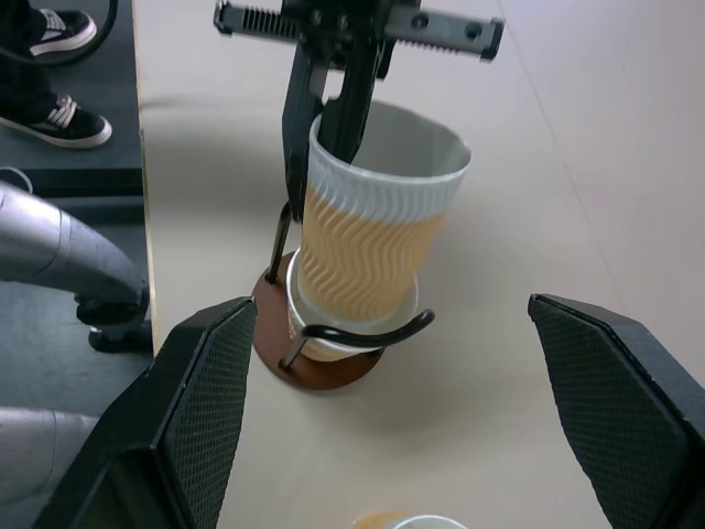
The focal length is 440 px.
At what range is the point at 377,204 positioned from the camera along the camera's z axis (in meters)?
0.162

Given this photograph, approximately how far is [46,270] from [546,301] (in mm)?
547

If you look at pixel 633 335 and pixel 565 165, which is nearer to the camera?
pixel 633 335

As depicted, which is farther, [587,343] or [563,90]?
[563,90]

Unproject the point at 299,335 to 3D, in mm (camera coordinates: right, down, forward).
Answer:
(-26, 37, 229)

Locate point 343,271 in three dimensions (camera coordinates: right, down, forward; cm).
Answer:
(-0.2, 0.3, 19.6)

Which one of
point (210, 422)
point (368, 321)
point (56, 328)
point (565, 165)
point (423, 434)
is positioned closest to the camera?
point (210, 422)

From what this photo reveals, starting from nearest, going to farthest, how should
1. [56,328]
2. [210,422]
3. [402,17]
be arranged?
[210,422] < [402,17] < [56,328]

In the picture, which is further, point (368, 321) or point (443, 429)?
point (443, 429)

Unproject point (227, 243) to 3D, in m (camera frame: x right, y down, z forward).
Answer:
(-0.090, -0.016, 0.325)

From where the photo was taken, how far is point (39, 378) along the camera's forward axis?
0.937 meters

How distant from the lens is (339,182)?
16.3 cm

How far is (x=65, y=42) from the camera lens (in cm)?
118.4

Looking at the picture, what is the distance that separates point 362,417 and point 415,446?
4.3 cm

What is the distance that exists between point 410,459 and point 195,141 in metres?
0.292

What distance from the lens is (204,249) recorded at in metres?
0.319

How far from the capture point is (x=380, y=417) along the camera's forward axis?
0.307 metres

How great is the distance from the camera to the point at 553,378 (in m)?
0.093

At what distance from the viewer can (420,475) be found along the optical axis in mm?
299

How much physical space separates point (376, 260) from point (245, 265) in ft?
0.530

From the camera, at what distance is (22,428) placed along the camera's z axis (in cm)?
41.5

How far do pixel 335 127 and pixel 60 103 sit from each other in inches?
46.29

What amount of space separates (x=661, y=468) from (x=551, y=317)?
37mm
